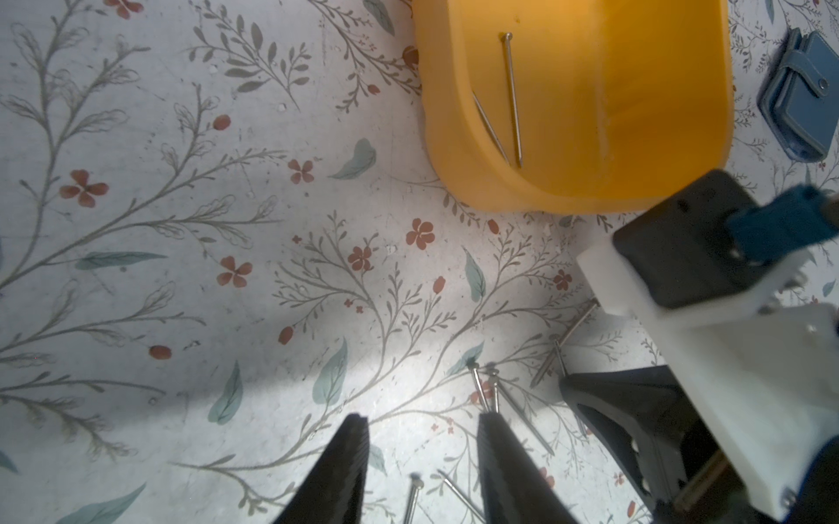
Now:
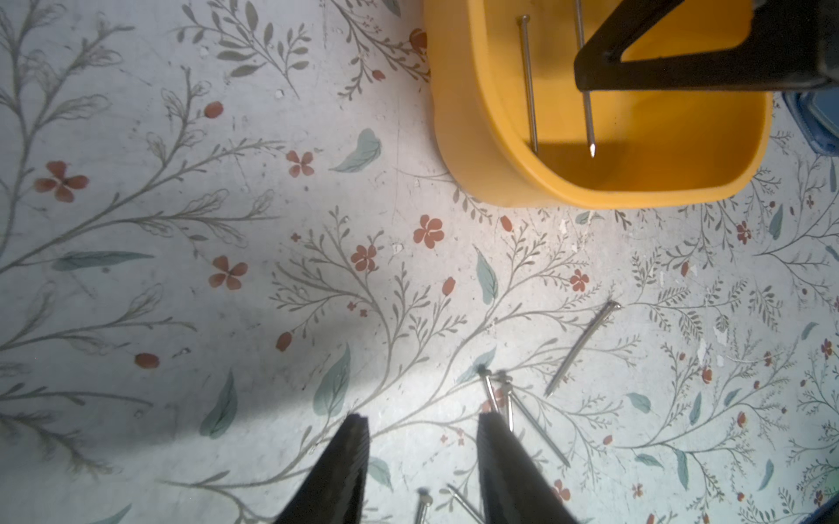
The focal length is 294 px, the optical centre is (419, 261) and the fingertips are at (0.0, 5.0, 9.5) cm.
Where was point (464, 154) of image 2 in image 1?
[452, 162]
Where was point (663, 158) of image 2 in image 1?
[640, 166]
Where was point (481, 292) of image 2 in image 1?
[469, 291]
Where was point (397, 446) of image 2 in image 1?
[391, 433]
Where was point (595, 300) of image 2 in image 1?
[578, 298]
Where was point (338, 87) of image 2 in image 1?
[336, 101]
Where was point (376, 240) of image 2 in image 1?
[372, 242]
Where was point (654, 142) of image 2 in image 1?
[634, 151]
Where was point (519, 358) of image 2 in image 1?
[505, 352]
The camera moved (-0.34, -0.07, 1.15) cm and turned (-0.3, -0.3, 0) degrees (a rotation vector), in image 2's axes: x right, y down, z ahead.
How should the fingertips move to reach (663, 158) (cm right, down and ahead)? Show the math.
Same point in image 1: (640, 166)
Lens distortion: small
Without the rotation = (640, 166) rotated by (0.3, 0.3, 0) degrees = (643, 164)
Shift in x = 643 - 663 = -20 px
Pixels from centre = 643 - 419 = 224 px
Depth = (focal length * move right - pixels from centre * move ahead) / shift = (294 * (-0.34) - 224 * 1.15) / (-20) = (-99.96 - 257.6) / (-20) = -357.56 / (-20) = 17.9 cm
Right of the camera: about 14.9 cm
Down from the camera: about -5.9 cm
From the fingertips = (right, down, depth) - fingertips = (14.9, -5.9, 17.9) - (0.0, 5.0, 9.5) = (14.9, -10.9, 8.4) cm
Between the fingers? no
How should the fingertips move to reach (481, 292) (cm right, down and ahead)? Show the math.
Same point in image 1: (469, 291)
Lens distortion: small
Without the rotation = (469, 291) rotated by (0.3, 0.3, 0) degrees = (471, 289)
Shift in x = 471 - 481 = -10 px
Pixels from centre = 471 - 419 = 52 px
Depth = (focal length * move right - pixels from centre * move ahead) / shift = (294 * (-0.34) - 52 * 1.15) / (-10) = (-99.96 - 59.8) / (-10) = -159.76 / (-10) = 16.0 cm
Right of the camera = (x - centre x) * depth / focal length = (481 - 419) * 16.0 / 294 = 3.4 cm
Down from the camera = (y - centre y) * depth / focal length = (292 - 261) * 16.0 / 294 = 1.7 cm
From the fingertips = (right, down, depth) - fingertips = (3.4, 1.7, 16.0) - (0.0, 5.0, 9.5) = (3.4, -3.3, 6.5) cm
Between the fingers? no
